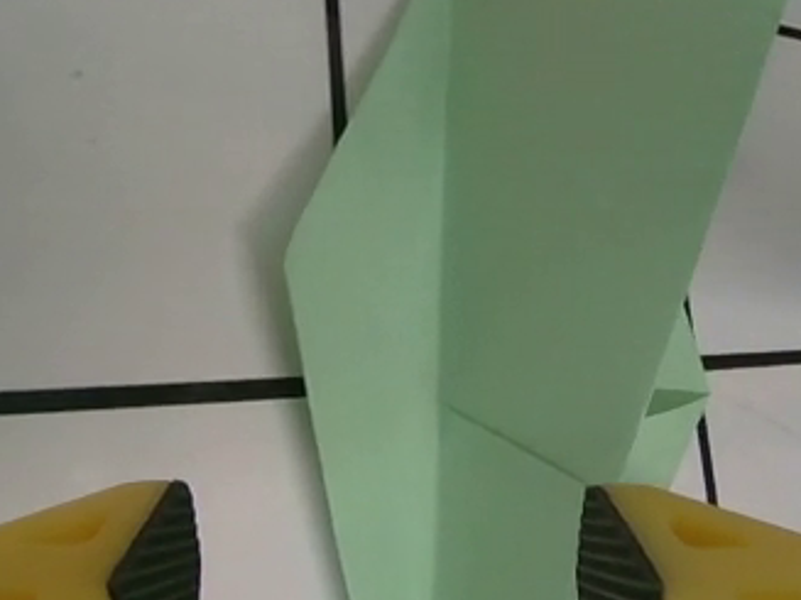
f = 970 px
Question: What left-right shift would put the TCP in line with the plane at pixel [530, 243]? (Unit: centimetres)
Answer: It comes to 3.1 cm to the right.

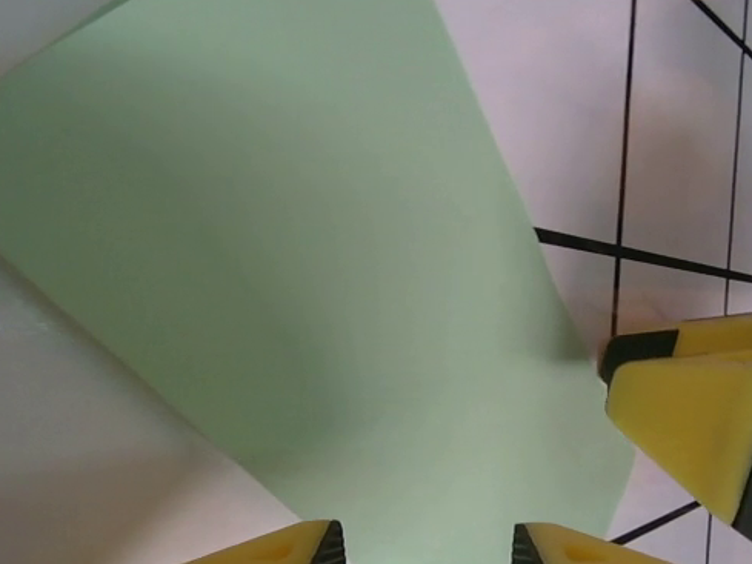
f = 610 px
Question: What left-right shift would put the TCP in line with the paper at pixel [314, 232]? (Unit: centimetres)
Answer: It comes to 2.2 cm to the left.

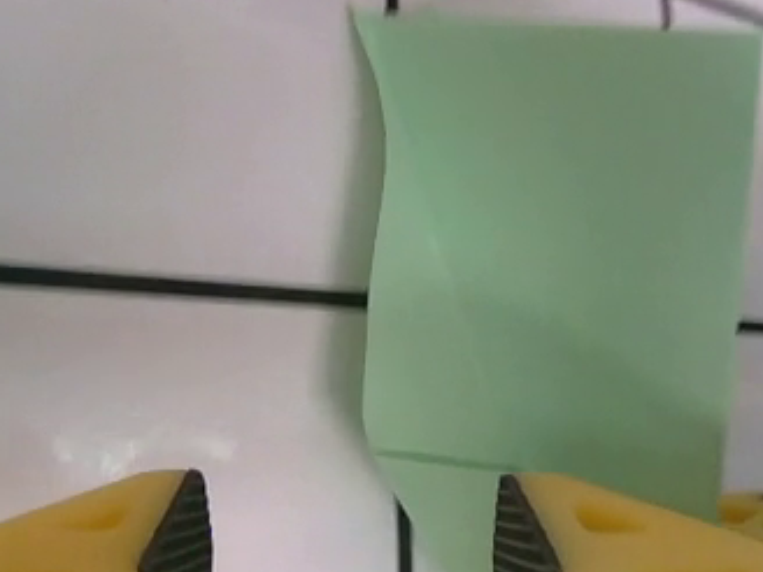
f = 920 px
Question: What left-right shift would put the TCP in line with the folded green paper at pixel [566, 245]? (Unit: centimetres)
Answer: It comes to 5.0 cm to the right.

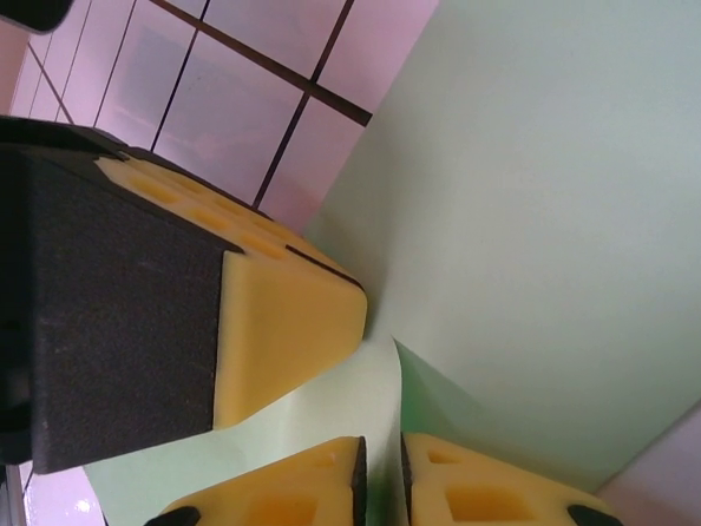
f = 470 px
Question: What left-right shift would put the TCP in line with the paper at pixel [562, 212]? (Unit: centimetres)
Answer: It comes to 3.3 cm to the right.

